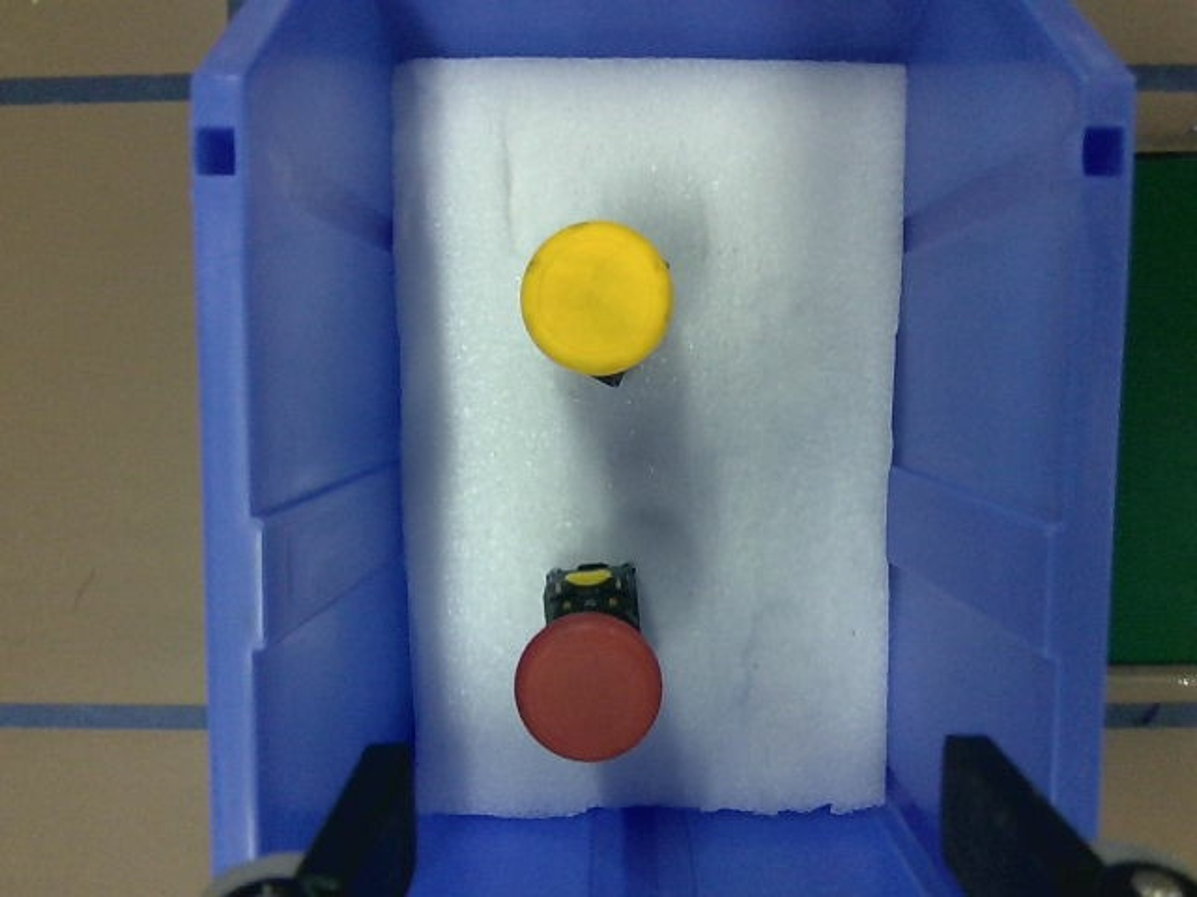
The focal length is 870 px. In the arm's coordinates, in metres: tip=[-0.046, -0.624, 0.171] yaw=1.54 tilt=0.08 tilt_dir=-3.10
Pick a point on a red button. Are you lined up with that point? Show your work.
Red button: pixel (588, 673)
Where the gripper would land: (655, 662)
Gap right in the image ≈ -0.017 m
Gap up in the image ≈ -0.002 m
Image right, in the arm's axes = (cos(yaw), sin(yaw)) = (cos(1.54), sin(1.54)) = (0.031, 1.000)
Image up, in the arm's axes = (-sin(yaw), cos(yaw)) = (-1.000, 0.031)
Move = gap right × image right + gap up × image up = -0.017 × (0.031, 1.000) + (-0.002) × (-1.000, 0.031) = (0.001, -0.017) m
New position = tip + move = (-0.046, -0.624) + (0.001, -0.017) = (-0.045, -0.641) m
Distance to move = √(0.001² + (-0.017)²) = 0.017 m
Lined up (within 0.02 m)? 0.017 < 0.02, so yes
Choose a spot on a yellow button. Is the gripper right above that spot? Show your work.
Yellow button: pixel (595, 294)
Where the gripper would land: (655, 662)
Gap right in the image ≈ -0.013 m
Gap up in the image ≈ 0.096 m
Image right, in the arm's axes = (cos(yaw), sin(yaw)) = (cos(1.54), sin(1.54)) = (0.031, 1.000)
Image up, in the arm's axes = (-sin(yaw), cos(yaw)) = (-1.000, 0.031)
Move = gap right × image right + gap up × image up = -0.013 × (0.031, 1.000) + 0.096 × (-1.000, 0.031) = (-0.096, -0.010) m
New position = tip + move = (-0.046, -0.624) + (-0.096, -0.010) = (-0.142, -0.634) m
Distance to move = √((-0.096)² + (-0.010)²) = 0.097 m
Lined up (within 0.02 m)? 0.097 ≥ 0.02, so no
